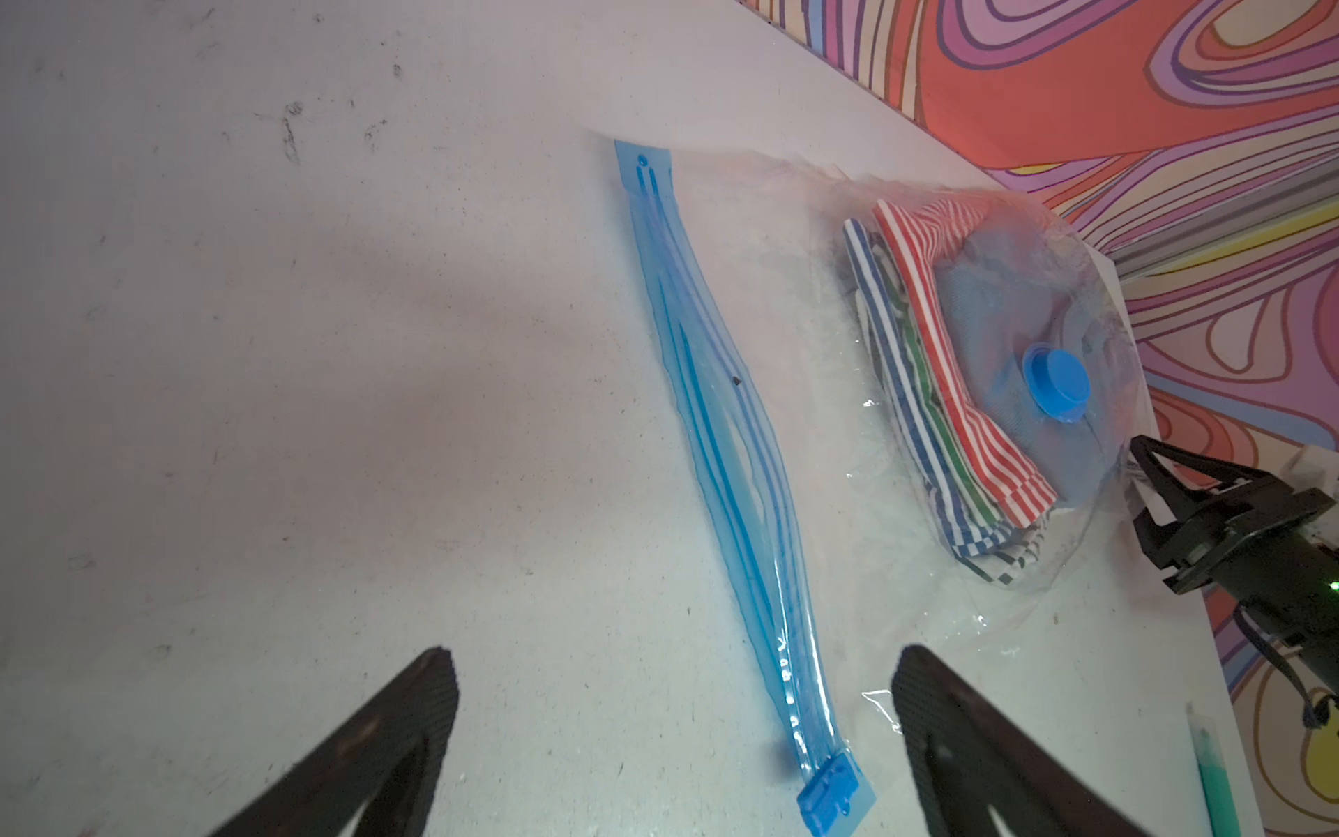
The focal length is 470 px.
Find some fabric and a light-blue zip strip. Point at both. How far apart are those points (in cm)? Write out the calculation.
Fabric: pixel (987, 545), depth ~ 28.9 cm
Light-blue zip strip: pixel (736, 457), depth ~ 23.1 cm
Difference in the image plane ~ 17.3 cm
Depth difference = 28.9 - 23.1 = 5.8 cm
Total distance = sqrt(difference in the image plane**2 + depth difference**2) = sqrt(17.3**2 + 5.8**2) = 18.2 cm
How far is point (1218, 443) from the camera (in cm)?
53.7
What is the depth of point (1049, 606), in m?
0.339
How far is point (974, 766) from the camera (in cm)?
6.9
